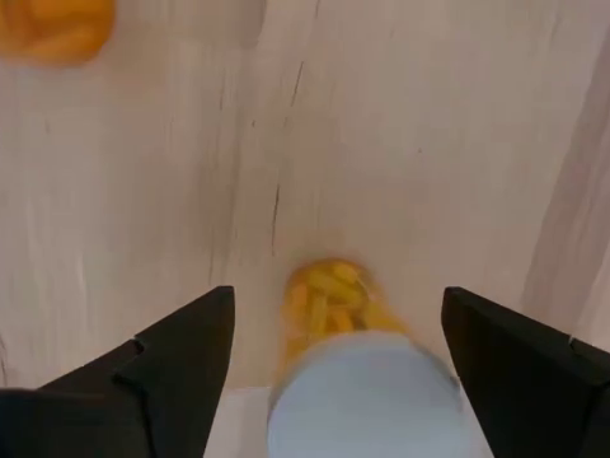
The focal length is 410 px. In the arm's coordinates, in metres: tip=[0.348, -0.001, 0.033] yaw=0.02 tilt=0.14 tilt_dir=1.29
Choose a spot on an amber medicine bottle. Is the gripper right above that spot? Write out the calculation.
Amber medicine bottle: at (353, 363)
Going straight down, the gripper lands at: (346, 301)
Error right in the picture ~ -0.002 m
Error up in the picture ~ -0.002 m
Picture right, in the arm's axes = (cos(yaw), sin(yaw)) = (cos(0.02), sin(0.02)) = (1.000, 0.020)
Picture up, in the arm's axes = (-sin(yaw), cos(yaw)) = (-0.020, 1.000)
Move = error right * picture right + error up * picture up = -0.002 * (1.000, 0.020) + (-0.002) * (-0.020, 1.000) = (-0.002, -0.002) m
Goal = tip + move = (0.348, -0.001) + (-0.002, -0.002) = (0.346, -0.003) m
Length of the move = sqrt((-0.002)**2 + (-0.002)**2) = 0.003 m
Lined up (within 0.02 m)? 0.003 < 0.02, so yes
